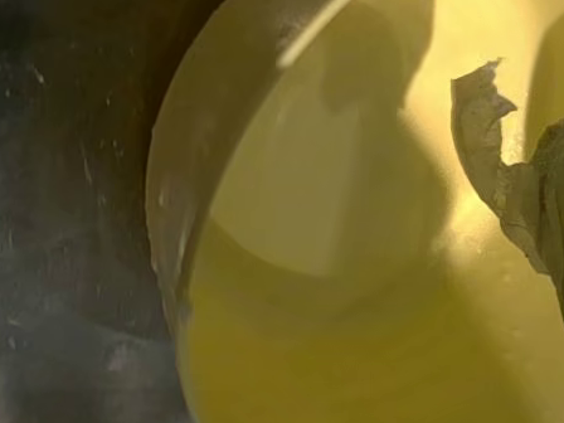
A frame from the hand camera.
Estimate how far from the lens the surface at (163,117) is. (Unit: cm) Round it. Roughly 16 cm.
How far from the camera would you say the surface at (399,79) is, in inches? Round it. Roughly 7 in.
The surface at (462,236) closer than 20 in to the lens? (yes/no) Yes.
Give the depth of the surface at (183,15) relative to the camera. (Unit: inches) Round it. Roughly 6 in.
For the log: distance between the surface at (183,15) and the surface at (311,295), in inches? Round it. Roughly 3 in.
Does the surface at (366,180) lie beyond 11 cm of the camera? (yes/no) Yes.
